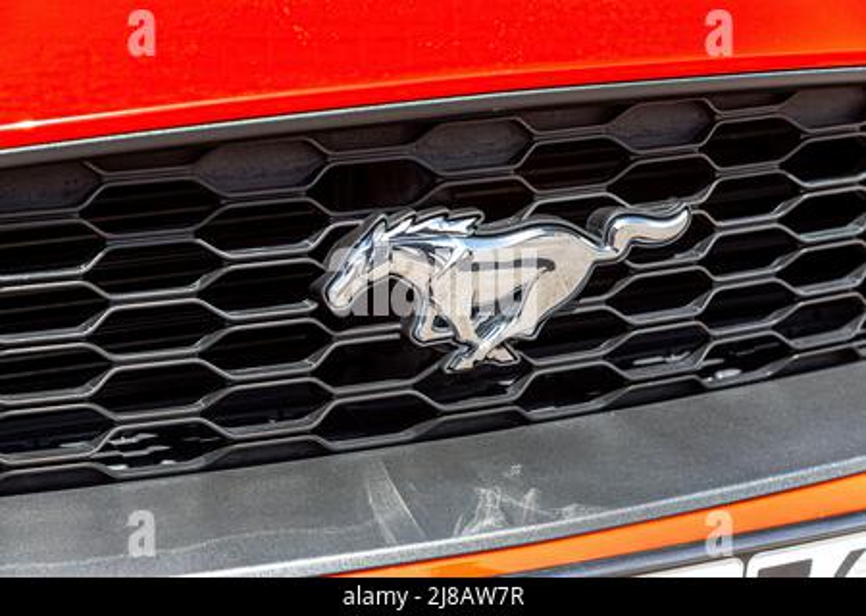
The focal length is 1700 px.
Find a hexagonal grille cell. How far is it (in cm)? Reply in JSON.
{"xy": [151, 206], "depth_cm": 95.5}
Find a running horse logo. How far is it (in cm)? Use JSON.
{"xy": [485, 270], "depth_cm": 97.5}
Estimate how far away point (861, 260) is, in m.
1.110
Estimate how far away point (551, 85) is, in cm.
93.8
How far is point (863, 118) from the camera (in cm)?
106.6
